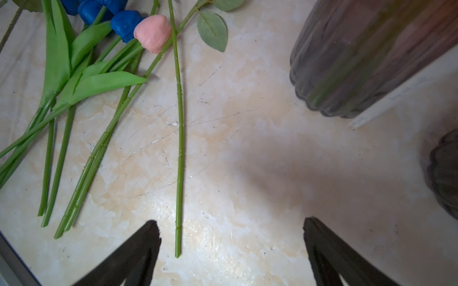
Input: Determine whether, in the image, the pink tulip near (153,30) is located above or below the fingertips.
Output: above
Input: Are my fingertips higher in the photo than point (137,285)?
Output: yes
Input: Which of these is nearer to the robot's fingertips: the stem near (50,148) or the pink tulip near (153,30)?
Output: the pink tulip
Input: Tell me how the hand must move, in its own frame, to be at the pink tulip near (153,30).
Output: left 3.8 inches, then up 4.4 inches, then forward 6.6 inches
